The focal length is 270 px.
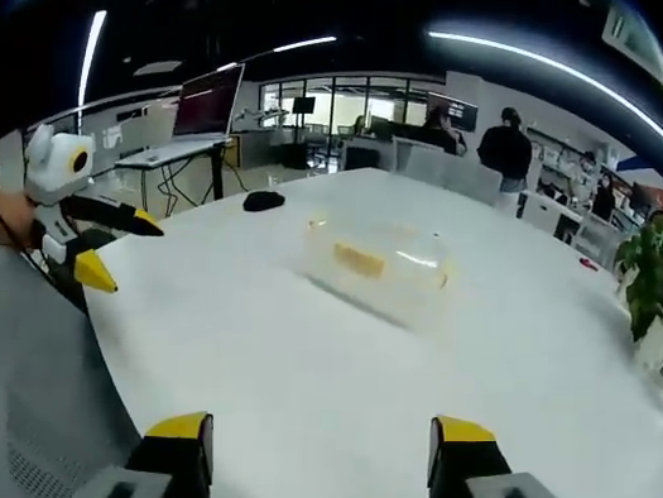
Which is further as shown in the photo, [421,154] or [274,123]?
[274,123]

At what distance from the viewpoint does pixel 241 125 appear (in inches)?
192.16

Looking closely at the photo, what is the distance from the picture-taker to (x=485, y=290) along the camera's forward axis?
0.378m

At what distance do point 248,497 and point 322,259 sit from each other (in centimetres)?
27.4

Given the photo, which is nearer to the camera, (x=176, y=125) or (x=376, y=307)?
(x=376, y=307)

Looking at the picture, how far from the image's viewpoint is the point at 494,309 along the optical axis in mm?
335

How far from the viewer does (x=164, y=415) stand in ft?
0.516

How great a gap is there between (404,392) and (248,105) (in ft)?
20.150

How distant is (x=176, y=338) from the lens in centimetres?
23.7

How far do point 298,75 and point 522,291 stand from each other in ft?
19.563

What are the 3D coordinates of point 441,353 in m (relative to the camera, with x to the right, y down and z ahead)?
(0.122, 0.109, 0.256)

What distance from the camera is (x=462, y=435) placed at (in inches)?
2.88

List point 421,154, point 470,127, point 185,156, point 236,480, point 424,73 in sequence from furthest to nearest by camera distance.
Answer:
point 424,73 > point 470,127 > point 421,154 > point 185,156 > point 236,480

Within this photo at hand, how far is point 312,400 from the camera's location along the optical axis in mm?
198

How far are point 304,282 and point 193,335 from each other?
0.526 ft

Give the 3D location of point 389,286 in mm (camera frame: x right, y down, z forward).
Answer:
(64, 40, 284)

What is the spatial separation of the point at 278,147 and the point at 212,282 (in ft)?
16.845

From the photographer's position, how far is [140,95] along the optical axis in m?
3.642

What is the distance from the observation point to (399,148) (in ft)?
6.489

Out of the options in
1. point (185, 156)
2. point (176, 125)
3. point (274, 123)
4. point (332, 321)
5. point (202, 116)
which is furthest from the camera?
point (274, 123)

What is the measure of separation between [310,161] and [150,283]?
493.5 centimetres

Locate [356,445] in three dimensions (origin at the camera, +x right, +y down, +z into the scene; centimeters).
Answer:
(2.2, 14.8, 16.2)

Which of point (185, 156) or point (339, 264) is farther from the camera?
point (185, 156)
